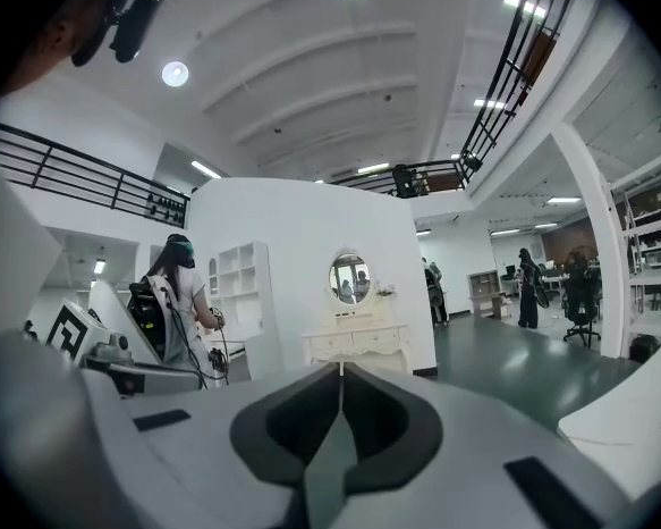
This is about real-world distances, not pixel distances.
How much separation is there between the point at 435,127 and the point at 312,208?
4368 millimetres

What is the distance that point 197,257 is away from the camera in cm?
250.7

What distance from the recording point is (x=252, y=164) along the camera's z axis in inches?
192.07

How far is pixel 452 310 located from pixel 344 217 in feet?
12.204

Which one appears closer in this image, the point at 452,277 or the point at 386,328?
the point at 386,328

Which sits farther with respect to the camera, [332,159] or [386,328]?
[332,159]

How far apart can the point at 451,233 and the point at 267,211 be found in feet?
13.783

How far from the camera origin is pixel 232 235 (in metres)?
2.313

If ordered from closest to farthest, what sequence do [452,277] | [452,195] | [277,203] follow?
1. [277,203]
2. [452,195]
3. [452,277]

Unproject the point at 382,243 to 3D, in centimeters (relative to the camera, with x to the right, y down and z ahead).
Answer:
(54.7, -22.5, 175.3)

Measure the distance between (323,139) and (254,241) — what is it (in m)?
4.226

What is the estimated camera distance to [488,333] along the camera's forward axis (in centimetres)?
213.4

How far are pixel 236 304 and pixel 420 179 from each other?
418.0cm

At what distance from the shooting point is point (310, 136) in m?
4.320

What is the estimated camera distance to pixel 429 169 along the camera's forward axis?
3.282 meters

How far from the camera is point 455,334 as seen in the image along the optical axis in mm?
2521

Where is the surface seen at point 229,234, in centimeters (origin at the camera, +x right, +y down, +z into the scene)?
(-148.4, -45.6, 233.8)

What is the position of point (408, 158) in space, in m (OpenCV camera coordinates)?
(2.666, -3.745, 5.174)

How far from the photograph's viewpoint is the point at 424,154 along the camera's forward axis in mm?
4484

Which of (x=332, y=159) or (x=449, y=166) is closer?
(x=449, y=166)

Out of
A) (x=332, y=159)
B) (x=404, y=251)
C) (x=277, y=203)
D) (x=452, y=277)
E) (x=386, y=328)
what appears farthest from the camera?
(x=332, y=159)

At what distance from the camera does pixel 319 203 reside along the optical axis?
1.972m

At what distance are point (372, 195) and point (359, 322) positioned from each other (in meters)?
1.389
